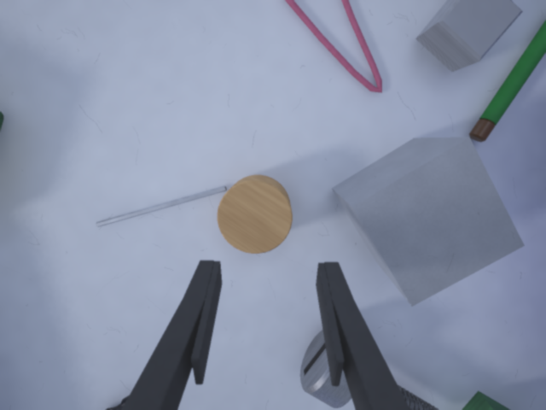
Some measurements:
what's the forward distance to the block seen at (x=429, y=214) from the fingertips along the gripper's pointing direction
Around 1.2 cm.
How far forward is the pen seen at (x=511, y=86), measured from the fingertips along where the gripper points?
Around 7.1 cm.
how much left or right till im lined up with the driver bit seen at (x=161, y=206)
6.2 cm to the left.
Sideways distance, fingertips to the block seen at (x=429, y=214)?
6.6 cm to the right.
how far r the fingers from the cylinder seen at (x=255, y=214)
Around 3.7 cm.
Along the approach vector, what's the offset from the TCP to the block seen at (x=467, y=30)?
Around 6.1 cm.
